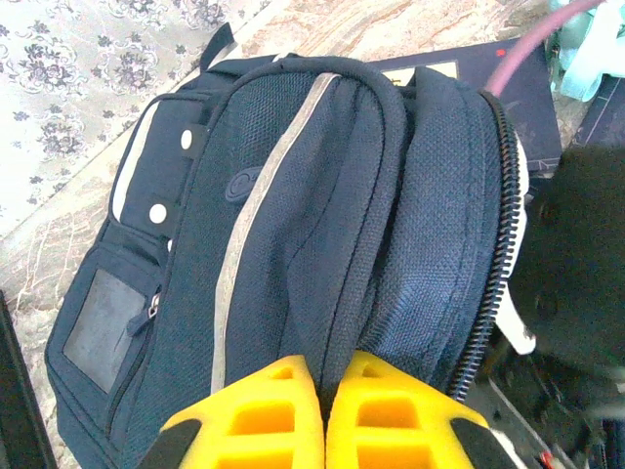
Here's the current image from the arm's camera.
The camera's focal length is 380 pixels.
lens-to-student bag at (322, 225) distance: 9.9 centimeters.
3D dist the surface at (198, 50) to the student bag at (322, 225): 45.5 centimeters.
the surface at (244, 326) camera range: 11.3 centimeters.
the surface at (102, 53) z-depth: 39.8 centimeters.
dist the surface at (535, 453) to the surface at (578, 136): 27.7 centimeters.
